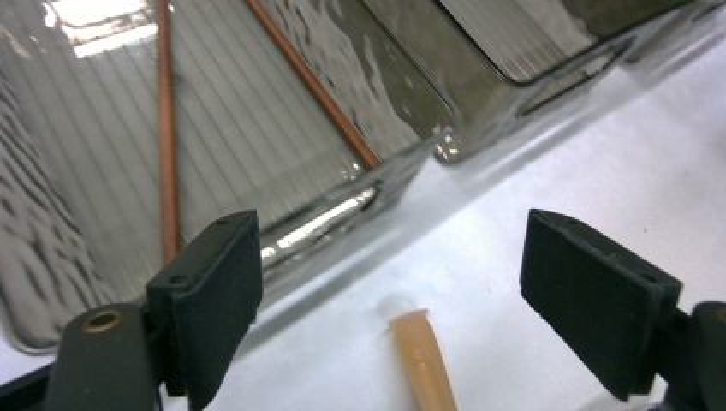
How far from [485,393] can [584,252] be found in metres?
0.134

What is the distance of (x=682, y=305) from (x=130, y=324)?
0.277 metres

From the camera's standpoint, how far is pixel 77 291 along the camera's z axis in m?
0.164

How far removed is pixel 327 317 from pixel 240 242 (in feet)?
0.364

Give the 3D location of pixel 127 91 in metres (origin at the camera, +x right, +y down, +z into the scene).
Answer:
(-0.132, -0.064, 0.207)

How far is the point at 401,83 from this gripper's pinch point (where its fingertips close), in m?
0.079

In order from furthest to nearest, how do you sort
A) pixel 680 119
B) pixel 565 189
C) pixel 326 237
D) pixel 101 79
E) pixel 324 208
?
pixel 680 119 → pixel 565 189 → pixel 101 79 → pixel 326 237 → pixel 324 208

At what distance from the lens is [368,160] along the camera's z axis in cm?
21.0

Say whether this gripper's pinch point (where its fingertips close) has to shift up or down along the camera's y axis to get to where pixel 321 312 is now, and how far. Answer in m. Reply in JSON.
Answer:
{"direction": "down", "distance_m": 0.044}

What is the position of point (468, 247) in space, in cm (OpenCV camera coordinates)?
(5.9, 2.3, 20.8)

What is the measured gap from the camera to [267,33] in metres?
0.239

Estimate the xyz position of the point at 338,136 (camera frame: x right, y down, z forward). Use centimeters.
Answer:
(-1.5, -4.1, 21.9)

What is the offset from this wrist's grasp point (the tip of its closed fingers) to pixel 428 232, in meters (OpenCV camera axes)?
(0.027, 0.007, 0.094)

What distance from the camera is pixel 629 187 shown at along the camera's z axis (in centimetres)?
24.5

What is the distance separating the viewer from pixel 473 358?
18.5cm

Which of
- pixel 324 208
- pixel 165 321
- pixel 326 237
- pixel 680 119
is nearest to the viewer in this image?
pixel 165 321

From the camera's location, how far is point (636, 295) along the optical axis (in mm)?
64

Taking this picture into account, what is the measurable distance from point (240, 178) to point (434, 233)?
11.0 cm

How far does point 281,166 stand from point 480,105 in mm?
108

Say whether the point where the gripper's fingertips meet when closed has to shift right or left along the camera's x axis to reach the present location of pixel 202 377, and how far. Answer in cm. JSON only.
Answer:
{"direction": "left", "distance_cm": 3.8}

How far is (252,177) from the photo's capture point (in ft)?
0.658

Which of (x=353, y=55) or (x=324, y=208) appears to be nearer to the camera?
(x=324, y=208)

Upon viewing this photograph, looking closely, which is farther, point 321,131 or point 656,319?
point 321,131

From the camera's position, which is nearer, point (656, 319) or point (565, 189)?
point (656, 319)

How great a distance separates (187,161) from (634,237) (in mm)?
268

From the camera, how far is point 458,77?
0.177m

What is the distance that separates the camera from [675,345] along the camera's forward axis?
6.0 cm
